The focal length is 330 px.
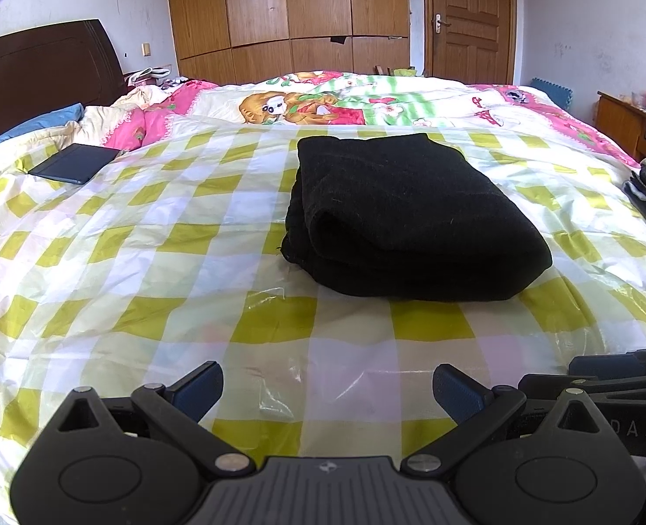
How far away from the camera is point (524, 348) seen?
0.18m

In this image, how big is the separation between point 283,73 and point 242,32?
449 millimetres

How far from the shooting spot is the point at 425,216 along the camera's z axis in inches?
8.89

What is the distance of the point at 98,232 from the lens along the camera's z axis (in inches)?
13.83

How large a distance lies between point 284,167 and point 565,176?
45.8 centimetres

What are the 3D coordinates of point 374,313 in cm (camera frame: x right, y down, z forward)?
(3.7, 3.6, 23.2)

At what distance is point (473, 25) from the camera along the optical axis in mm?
2105

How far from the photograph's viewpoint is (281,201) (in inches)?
14.60

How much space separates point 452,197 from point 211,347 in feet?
0.73

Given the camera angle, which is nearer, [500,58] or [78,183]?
[78,183]

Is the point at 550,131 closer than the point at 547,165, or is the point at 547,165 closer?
the point at 547,165

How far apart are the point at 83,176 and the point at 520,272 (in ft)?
2.51

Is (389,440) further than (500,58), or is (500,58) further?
(500,58)

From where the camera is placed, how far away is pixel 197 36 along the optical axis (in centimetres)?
182.3

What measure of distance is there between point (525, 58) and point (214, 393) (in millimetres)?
3464

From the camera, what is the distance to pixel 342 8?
5.701 ft

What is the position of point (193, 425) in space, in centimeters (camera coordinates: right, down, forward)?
(-3.3, 4.0, 7.0)

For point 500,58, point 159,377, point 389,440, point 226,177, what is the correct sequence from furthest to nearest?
point 500,58
point 226,177
point 159,377
point 389,440

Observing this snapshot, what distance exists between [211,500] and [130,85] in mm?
1767

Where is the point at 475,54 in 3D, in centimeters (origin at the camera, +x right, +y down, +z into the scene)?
(136.8, -193.1, 228.9)

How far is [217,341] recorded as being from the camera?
0.694ft

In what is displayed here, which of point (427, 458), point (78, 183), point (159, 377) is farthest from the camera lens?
point (78, 183)

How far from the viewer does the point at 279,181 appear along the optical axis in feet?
1.33
